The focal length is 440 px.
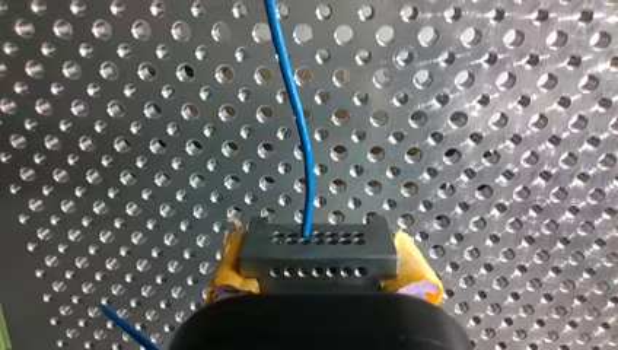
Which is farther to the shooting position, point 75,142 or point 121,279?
point 121,279

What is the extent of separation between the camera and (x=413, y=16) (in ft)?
0.68

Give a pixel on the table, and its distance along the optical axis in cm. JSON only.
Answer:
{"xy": [509, 146], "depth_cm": 23.2}

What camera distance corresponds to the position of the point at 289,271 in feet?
0.39

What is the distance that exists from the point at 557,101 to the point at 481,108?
1.44 inches

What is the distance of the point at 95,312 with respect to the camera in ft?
0.99

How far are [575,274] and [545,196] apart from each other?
0.192ft

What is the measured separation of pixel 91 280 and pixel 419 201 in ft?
0.70

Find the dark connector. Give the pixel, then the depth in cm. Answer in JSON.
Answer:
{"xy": [318, 255], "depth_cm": 11.5}

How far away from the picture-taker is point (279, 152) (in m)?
0.24

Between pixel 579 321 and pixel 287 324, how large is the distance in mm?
269

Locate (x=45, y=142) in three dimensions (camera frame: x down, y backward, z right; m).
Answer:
(-0.025, -0.247, -0.149)

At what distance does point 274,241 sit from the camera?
0.401 ft

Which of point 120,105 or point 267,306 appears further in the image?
point 120,105

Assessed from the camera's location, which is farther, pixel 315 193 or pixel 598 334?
pixel 598 334

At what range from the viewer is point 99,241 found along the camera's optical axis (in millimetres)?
273

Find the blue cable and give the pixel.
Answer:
(295,110)

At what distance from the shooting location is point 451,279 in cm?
26.9

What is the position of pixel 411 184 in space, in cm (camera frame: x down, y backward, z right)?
(-0.2, -24.8, 5.7)

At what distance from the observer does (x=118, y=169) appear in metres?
0.25
